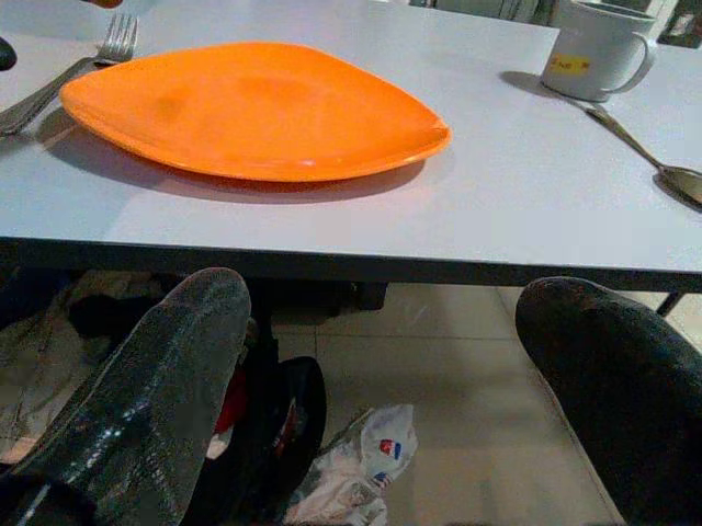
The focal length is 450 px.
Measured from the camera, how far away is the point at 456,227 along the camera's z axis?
0.231 m

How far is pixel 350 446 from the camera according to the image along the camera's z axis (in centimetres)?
82.8

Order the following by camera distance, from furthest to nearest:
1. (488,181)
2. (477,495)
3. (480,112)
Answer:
1. (477,495)
2. (480,112)
3. (488,181)

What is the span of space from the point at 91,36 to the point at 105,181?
0.257 m

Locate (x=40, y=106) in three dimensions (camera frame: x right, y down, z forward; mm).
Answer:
(-186, -90, 265)

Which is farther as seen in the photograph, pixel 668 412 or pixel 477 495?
pixel 477 495

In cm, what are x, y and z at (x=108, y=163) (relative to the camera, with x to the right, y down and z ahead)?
(-12.5, -4.8, 22.9)

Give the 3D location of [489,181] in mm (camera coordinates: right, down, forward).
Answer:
(87, -48, 277)

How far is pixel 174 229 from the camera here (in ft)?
0.644

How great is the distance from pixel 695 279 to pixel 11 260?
1.075 feet

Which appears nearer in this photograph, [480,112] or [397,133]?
[397,133]

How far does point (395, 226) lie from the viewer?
224 mm

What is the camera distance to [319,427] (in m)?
0.780

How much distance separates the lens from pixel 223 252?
0.192m

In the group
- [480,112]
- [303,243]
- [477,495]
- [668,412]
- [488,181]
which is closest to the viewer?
[668,412]

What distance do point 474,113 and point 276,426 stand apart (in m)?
0.581

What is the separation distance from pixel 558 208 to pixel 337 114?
0.532 ft

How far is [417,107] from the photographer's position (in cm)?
32.7

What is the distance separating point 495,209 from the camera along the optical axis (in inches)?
9.88

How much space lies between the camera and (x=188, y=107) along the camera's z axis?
0.955 feet

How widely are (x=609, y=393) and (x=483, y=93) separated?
0.399 m

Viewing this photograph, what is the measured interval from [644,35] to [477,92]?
0.162 meters

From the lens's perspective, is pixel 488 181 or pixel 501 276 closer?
pixel 501 276
